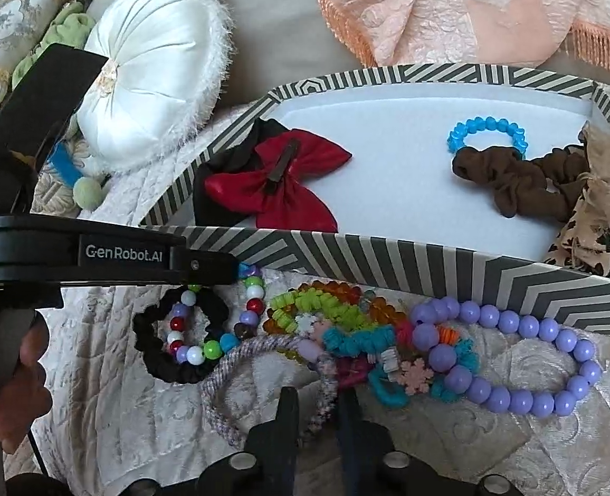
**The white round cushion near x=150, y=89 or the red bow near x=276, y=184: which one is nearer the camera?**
It looks like the red bow is nearer.

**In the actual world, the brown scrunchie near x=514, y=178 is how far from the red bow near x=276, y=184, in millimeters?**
About 133 millimeters, straight-line.

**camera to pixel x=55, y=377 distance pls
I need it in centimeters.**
Approximately 21.5 centimeters.

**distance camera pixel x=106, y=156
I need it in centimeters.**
Its depth is about 50.5 centimeters.

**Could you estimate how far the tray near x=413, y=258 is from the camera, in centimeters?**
Approximately 11.8 centimeters.

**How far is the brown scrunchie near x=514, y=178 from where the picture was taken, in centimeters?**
Roughly 14.1 centimeters from the viewpoint.

